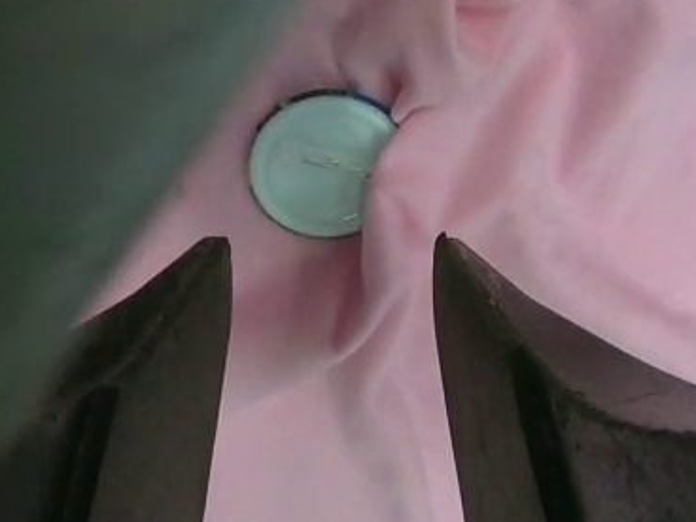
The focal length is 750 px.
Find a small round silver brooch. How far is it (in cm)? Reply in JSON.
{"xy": [318, 165], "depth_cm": 19.4}
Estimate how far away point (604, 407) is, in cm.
6.8
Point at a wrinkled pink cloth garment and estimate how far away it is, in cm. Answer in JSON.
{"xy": [664, 174], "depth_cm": 21.3}
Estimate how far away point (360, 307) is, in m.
0.21
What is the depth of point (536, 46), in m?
0.19
